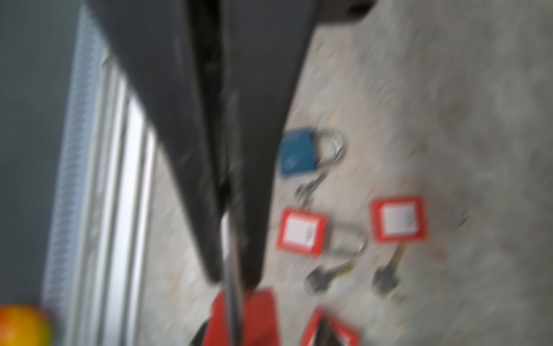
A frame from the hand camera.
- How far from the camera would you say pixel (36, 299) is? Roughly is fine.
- 315 mm
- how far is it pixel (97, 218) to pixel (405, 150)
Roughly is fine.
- 365 mm
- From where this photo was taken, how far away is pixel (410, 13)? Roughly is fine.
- 310 mm
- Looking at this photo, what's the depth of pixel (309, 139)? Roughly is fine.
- 290 mm
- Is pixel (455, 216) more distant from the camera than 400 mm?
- No
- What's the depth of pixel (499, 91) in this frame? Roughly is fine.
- 293 mm
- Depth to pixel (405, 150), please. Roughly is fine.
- 295 mm
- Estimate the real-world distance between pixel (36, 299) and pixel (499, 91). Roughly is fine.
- 574 mm
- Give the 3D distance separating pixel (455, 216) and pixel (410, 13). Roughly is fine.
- 208 mm
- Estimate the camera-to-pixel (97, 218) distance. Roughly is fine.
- 319 mm
